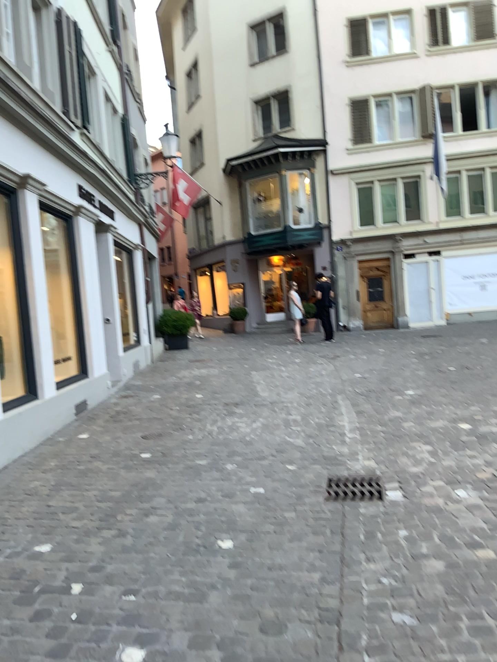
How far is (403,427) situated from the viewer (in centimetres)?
498

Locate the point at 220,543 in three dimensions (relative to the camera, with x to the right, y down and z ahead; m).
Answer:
(-0.15, 1.17, 2.95)

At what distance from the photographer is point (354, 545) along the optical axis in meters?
2.84

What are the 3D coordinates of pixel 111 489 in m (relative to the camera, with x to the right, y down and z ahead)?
(-0.97, 1.17, 3.92)

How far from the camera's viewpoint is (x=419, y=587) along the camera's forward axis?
238cm

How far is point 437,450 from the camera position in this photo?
14.1 feet

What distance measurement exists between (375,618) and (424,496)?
4.54ft

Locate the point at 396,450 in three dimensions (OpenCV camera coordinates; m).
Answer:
(1.19, 1.01, 4.42)

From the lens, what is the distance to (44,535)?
10.4 feet

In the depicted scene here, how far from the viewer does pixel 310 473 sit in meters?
4.07

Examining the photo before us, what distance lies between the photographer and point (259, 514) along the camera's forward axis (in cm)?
334

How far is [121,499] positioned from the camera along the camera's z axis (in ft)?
12.1

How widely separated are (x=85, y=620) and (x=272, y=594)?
79cm

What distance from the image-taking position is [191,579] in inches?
101
